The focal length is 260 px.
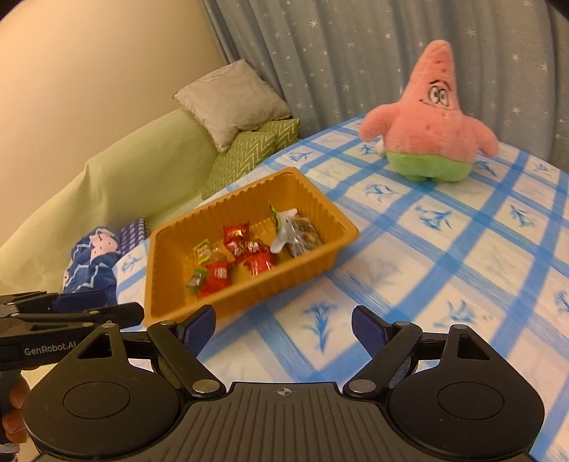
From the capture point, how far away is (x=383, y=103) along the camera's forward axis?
0.76 meters

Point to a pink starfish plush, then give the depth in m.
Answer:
(430,120), 0.325 m

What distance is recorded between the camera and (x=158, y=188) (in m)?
1.22

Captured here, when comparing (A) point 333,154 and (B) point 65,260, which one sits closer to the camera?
(A) point 333,154

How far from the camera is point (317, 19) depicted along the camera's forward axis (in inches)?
26.79

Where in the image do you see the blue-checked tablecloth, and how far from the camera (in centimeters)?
(444, 270), 29.1 centimeters

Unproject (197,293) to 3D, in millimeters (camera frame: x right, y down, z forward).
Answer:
(-128, 70, 376)

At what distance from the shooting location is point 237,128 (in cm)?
112.0

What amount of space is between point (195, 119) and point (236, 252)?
1090 millimetres

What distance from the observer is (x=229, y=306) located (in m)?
0.32

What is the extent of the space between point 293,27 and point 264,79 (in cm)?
40.2

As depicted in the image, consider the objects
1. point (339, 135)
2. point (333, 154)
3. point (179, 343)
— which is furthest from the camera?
point (339, 135)

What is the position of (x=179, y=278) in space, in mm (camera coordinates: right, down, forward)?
(-169, 52, 408)

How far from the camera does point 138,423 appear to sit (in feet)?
0.13

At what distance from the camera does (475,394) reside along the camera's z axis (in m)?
0.04

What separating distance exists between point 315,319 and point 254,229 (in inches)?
8.30

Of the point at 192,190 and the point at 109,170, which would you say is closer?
the point at 109,170

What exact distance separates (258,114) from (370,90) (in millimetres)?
574

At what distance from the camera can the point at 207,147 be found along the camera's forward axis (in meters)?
1.26
